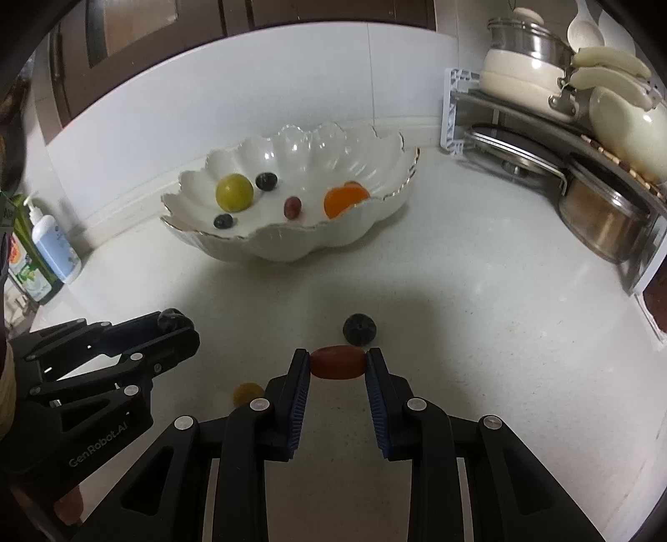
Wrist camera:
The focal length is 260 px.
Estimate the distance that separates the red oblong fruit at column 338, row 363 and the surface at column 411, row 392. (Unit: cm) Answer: 4.3 cm
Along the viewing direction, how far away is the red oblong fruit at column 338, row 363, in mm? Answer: 118 mm
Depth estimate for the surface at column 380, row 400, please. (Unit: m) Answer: 0.082 m
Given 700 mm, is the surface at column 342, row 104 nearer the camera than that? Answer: Yep
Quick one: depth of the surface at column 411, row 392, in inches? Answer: 3.3 in
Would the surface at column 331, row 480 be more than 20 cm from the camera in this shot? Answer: Nope
